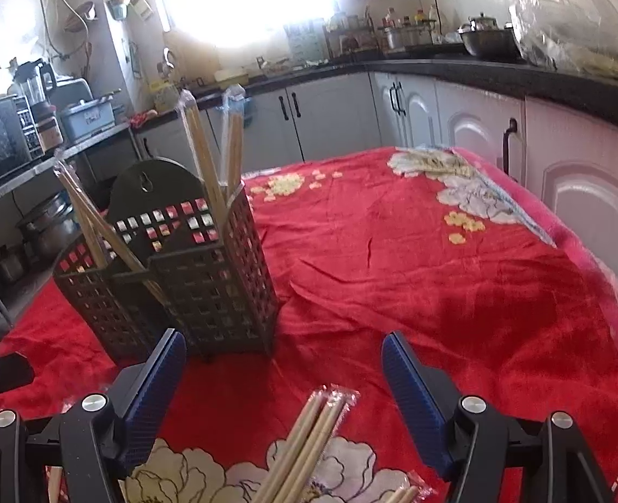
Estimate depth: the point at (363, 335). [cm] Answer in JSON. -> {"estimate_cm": 24.0}
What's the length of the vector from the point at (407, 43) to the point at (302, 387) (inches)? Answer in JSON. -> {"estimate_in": 60.1}
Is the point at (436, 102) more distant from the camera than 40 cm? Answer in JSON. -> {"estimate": true}
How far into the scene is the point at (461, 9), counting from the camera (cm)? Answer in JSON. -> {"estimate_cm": 122.9}
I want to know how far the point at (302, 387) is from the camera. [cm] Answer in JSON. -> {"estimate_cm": 22.5}
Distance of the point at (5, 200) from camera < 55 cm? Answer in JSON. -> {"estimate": false}
